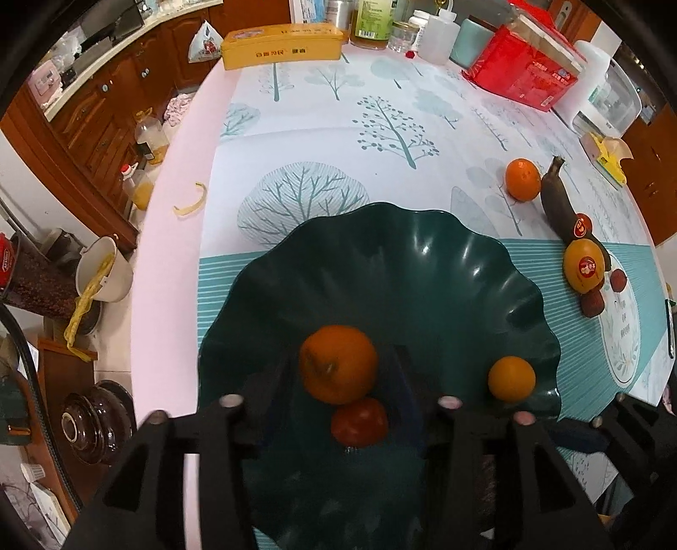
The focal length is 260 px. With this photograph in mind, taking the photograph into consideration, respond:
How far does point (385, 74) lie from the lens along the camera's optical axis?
0.279 metres

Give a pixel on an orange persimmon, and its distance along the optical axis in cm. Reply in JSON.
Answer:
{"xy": [338, 363], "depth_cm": 11.4}

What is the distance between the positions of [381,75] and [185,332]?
389mm

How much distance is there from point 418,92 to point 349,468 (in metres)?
0.410

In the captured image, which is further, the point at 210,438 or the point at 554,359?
the point at 554,359

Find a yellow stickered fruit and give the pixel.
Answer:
[584,266]

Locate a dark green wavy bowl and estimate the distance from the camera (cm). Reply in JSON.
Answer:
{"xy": [444, 253], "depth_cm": 16.4}

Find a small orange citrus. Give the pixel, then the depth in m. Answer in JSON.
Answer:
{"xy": [511, 377], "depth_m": 0.127}

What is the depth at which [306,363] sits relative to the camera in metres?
0.119

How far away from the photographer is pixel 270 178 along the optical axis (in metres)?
0.191

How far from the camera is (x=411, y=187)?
0.202 meters

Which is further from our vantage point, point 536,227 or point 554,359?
point 536,227

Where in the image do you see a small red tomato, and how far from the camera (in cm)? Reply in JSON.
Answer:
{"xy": [360, 421], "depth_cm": 11.3}

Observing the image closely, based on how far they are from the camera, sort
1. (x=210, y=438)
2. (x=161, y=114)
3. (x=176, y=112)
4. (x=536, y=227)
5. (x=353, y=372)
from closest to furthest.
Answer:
(x=210, y=438)
(x=353, y=372)
(x=536, y=227)
(x=161, y=114)
(x=176, y=112)

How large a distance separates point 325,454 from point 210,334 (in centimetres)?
9.1

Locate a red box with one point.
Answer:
(522, 71)

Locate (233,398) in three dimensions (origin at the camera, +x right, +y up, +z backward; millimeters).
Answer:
(-34, -36, -75)

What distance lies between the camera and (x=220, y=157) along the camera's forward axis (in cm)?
19.6

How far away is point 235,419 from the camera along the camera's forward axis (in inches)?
2.65

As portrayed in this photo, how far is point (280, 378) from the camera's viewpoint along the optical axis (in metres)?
0.092

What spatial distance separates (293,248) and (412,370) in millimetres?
92

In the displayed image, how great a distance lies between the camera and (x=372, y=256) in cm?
16.0

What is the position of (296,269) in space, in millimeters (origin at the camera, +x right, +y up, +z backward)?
(-23, 10, -146)
